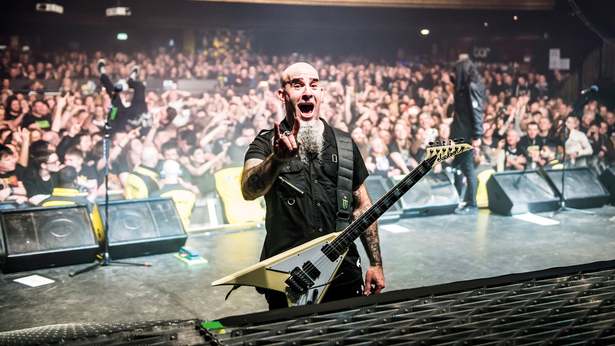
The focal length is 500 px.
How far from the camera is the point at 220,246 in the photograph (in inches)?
244

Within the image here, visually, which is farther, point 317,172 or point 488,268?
point 488,268

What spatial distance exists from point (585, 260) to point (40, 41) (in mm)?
7182

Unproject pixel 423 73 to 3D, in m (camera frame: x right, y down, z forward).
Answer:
(2.00, -1.71, 8.56)

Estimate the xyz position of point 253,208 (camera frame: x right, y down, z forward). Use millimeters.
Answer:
(-789, 515, 7242)

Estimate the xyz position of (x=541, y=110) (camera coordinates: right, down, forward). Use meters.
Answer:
(4.23, -1.13, 8.99)

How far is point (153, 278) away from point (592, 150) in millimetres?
8209

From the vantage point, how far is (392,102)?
27.4 ft

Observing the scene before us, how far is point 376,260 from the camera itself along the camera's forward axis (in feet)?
7.80

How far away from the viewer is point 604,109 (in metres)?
9.29

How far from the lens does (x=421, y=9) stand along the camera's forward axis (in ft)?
28.2

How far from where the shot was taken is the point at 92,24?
6754mm

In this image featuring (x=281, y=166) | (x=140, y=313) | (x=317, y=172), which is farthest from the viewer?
(x=140, y=313)

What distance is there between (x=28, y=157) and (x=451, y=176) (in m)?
6.39

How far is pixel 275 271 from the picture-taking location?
2055 millimetres

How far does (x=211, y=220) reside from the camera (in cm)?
725

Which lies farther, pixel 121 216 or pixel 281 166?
pixel 121 216

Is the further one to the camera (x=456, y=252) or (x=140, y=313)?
(x=456, y=252)

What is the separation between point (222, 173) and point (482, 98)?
4.59 metres

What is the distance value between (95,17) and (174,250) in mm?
3434

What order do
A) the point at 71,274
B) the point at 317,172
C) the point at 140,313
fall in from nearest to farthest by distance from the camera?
the point at 317,172 → the point at 140,313 → the point at 71,274

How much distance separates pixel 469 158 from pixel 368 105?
1.87 meters

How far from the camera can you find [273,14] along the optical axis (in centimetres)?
771
